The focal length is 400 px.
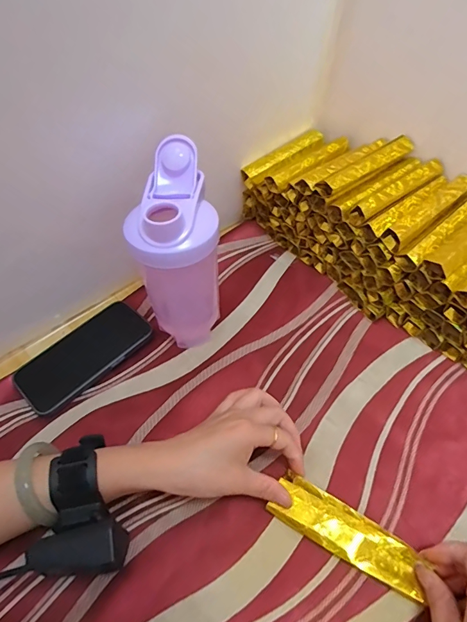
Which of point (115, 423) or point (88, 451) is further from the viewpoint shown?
point (115, 423)

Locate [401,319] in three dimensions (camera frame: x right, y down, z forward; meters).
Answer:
(0.189, 0.010, 0.451)

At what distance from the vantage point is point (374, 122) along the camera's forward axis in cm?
51.8

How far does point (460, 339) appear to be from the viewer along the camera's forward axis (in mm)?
412

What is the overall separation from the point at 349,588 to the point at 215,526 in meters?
0.11

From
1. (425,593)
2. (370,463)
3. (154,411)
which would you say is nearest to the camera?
(425,593)

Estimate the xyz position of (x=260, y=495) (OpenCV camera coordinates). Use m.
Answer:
(0.022, 0.151, 0.328)

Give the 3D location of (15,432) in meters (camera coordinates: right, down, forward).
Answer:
(-0.216, 0.120, 0.396)

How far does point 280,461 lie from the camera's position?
37.0cm

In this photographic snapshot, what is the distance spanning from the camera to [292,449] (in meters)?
0.34

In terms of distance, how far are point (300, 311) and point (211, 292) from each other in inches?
4.95

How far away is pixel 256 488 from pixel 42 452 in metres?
0.18

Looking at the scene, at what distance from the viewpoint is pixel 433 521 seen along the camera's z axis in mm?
332

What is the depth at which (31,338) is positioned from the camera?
0.46 m

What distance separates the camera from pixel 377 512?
0.34 m

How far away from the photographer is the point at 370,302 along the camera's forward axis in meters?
0.47

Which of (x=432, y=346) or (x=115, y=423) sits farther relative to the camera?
(x=432, y=346)

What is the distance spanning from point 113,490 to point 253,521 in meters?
0.12

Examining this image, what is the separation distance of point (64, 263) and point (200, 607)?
1.141 feet

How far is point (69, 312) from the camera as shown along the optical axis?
1.568 ft

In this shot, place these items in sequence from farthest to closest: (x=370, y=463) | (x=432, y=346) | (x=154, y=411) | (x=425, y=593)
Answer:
(x=432, y=346) → (x=154, y=411) → (x=370, y=463) → (x=425, y=593)

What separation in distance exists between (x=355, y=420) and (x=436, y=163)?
30.9 cm

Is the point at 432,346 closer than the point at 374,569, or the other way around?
the point at 374,569
